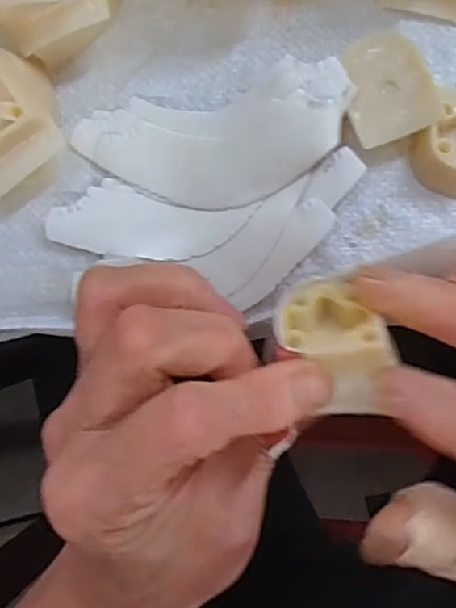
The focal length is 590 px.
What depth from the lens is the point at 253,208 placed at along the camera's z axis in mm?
251

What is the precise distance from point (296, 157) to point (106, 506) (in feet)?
0.499

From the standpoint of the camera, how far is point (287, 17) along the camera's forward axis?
26.1 cm

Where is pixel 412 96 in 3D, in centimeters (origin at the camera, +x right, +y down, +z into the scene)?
(7.7, -8.6, 23.5)

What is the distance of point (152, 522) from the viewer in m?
0.170

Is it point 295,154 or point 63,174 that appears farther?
point 63,174

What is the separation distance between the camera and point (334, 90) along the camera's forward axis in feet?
0.771

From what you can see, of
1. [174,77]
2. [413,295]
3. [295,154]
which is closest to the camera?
[413,295]

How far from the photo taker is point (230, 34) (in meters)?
0.266

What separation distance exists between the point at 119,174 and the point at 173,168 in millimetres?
26

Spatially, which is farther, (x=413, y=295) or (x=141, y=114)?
(x=141, y=114)

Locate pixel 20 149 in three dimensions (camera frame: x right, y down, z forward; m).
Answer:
(-0.088, -0.066, 0.249)

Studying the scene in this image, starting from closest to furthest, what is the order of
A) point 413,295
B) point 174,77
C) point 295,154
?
point 413,295, point 295,154, point 174,77

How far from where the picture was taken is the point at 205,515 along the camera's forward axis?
0.583 feet

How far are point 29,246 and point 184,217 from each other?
7.4 cm

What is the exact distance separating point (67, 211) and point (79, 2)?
0.090 metres

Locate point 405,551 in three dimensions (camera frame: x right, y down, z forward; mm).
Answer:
(43, 60, 150)

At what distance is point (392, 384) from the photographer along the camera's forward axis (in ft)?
0.492

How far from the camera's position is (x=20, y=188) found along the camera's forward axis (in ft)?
0.890

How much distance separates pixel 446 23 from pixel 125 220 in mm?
170

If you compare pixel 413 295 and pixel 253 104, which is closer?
pixel 413 295

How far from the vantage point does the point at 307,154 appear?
241 mm

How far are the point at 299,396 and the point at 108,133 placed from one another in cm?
16.8
